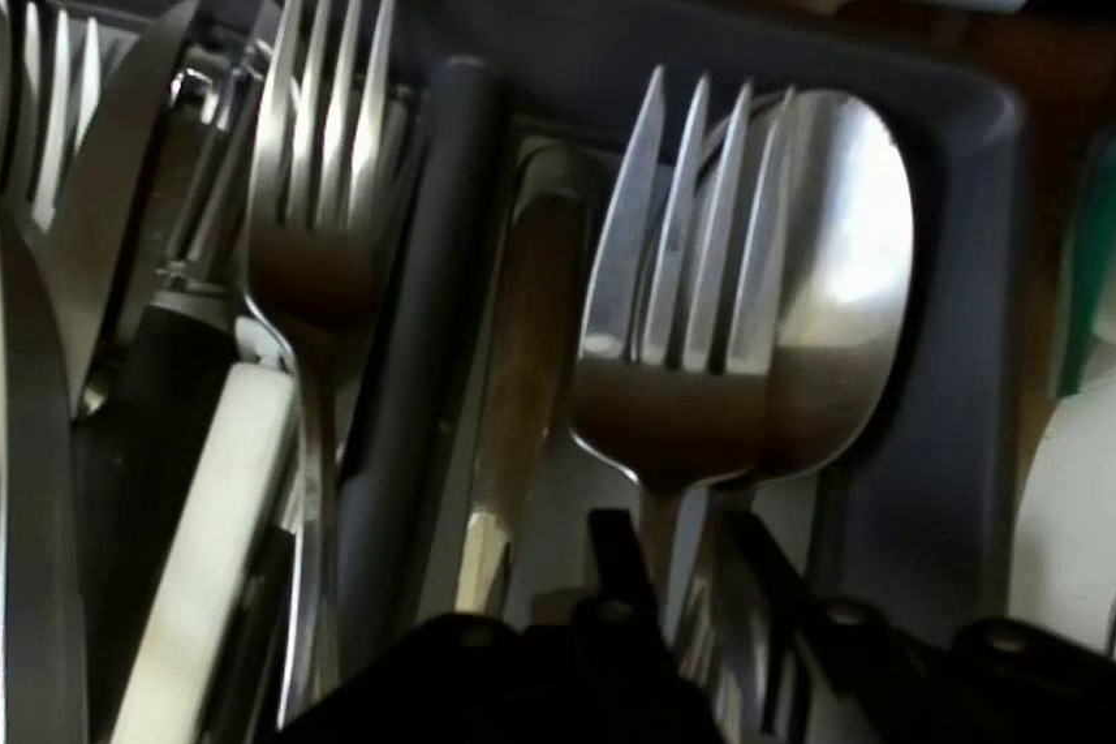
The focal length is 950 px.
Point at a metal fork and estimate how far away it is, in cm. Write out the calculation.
Location: (676, 349)
Endpoints: (584, 321), (771, 352)
Apparent size = √((771 − 584)² + (352 − 321)²) = 190 px
Actual size ≈ 3.8 cm
Depth = focal length × actual size ÷ apparent size = 950 × 3.8 ÷ 190 = 19.0 cm
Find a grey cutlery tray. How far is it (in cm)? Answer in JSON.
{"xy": [906, 549], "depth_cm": 19.1}
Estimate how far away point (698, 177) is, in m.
0.199
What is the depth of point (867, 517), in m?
0.203
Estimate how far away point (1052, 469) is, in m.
0.229
